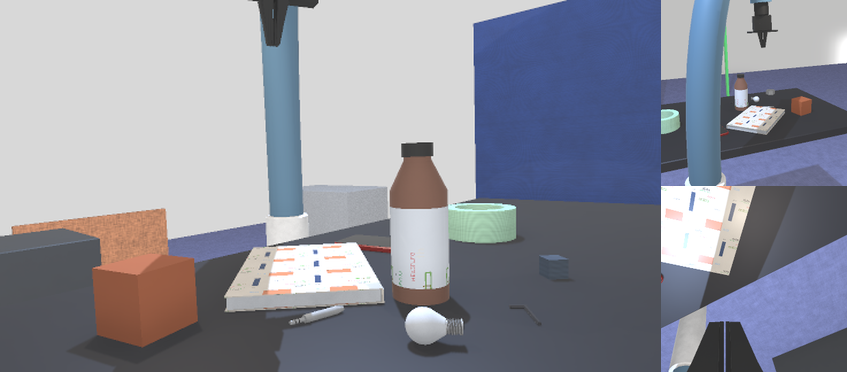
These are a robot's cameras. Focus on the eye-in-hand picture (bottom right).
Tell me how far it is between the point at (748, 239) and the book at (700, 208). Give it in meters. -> My estimate is 0.100 meters.
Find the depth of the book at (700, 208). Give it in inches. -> About 11.8 inches from the camera.
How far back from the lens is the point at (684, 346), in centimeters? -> That's 49.8 centimeters.
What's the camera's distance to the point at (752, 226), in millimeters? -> Estimated at 344 millimeters.
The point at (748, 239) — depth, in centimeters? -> Around 35.4 centimeters.
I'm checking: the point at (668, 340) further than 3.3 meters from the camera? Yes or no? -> no
